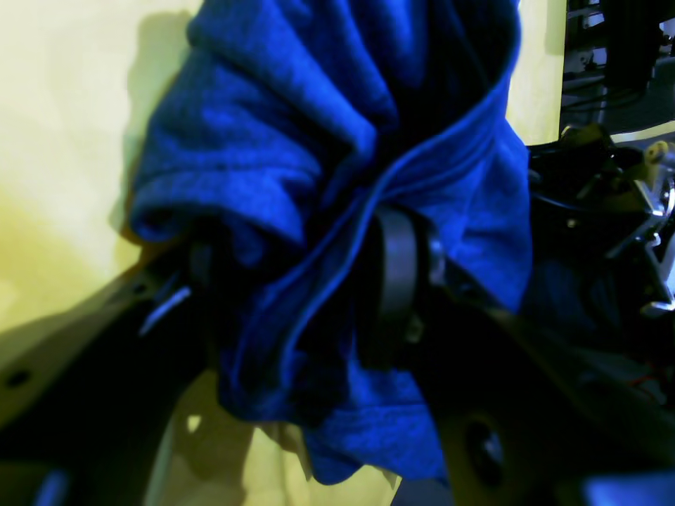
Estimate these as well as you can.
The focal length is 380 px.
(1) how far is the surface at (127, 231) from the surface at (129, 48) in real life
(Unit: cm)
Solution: About 4.6 cm.
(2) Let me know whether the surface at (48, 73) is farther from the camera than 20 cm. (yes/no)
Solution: No.
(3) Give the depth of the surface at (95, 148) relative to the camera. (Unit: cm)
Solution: It's roughly 8.9 cm from the lens.
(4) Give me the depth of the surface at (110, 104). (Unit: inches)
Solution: Its depth is about 3.6 in.
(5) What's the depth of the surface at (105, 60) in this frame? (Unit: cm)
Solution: Estimated at 8.8 cm.
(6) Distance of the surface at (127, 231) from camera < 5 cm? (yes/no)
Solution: No.
